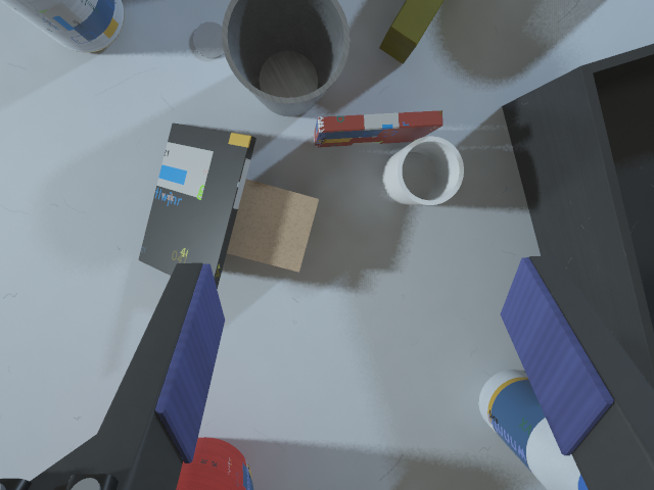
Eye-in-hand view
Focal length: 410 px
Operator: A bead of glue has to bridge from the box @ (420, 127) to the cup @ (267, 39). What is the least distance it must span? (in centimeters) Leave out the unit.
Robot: 0.9
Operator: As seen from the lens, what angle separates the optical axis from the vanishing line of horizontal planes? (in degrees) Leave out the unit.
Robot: 84
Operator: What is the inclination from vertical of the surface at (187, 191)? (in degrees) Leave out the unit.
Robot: 54
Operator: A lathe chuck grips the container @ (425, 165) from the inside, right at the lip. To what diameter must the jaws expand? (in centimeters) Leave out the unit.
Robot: 3.7
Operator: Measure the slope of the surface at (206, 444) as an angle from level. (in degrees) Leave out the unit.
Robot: 79
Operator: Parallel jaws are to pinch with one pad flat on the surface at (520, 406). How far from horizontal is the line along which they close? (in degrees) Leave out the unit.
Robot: 0
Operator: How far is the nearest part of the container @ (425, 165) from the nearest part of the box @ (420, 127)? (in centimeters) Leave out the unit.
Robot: 0.4
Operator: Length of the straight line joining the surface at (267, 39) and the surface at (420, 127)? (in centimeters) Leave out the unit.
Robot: 11.6
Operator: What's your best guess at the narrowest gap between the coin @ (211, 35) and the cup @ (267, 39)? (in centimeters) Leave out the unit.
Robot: 2.4
